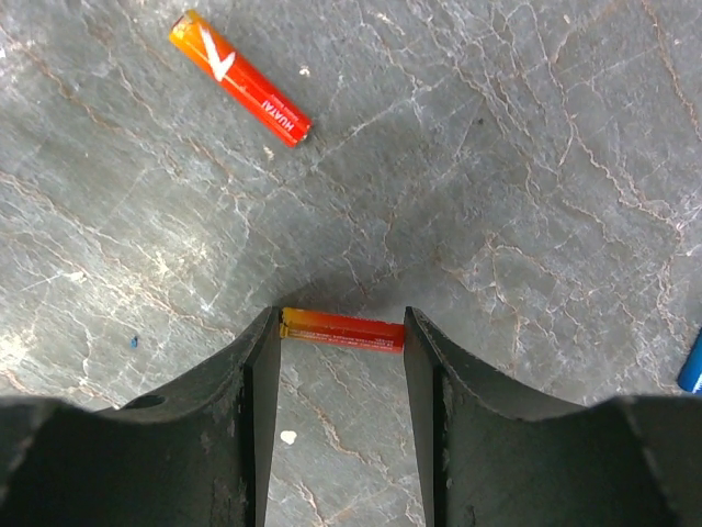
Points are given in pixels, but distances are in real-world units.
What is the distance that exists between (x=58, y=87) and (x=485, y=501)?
142mm

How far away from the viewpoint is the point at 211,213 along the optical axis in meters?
0.136

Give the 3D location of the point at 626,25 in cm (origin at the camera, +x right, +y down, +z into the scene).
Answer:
(8.9, -7.6, 13.5)

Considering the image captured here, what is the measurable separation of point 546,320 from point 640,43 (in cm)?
10.2

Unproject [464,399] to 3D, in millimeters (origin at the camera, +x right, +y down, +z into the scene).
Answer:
(20, 23, 74)

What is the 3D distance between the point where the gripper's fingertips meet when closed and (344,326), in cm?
0.6

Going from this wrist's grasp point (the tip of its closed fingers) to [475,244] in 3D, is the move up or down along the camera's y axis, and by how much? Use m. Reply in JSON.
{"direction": "up", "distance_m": 0.025}

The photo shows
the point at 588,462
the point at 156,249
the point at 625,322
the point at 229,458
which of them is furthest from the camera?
the point at 625,322

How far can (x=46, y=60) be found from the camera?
114 mm

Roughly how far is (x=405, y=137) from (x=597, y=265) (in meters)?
0.094

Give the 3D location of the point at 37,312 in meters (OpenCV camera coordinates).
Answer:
(-0.102, 0.016, 0.139)

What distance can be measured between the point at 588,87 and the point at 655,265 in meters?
0.080

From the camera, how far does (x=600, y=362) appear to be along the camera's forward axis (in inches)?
7.33

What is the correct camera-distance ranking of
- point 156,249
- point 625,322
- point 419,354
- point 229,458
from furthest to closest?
point 625,322, point 156,249, point 419,354, point 229,458

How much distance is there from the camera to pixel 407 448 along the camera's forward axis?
0.607 ft

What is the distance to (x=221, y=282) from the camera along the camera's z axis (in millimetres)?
145

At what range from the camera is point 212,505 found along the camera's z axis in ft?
0.233

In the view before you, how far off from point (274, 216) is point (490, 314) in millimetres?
91

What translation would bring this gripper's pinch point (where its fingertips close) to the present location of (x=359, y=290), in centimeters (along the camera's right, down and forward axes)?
(0.6, -0.9, 0.5)

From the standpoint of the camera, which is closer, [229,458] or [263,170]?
[229,458]

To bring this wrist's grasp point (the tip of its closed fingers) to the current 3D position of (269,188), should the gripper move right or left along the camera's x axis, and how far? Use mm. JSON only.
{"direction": "left", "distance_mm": 23}

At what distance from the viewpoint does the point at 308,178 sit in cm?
13.7

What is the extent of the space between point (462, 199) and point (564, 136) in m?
0.041

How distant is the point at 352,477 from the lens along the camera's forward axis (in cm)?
18.7

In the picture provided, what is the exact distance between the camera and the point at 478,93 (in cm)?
13.6

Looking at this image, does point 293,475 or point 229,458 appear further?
point 293,475
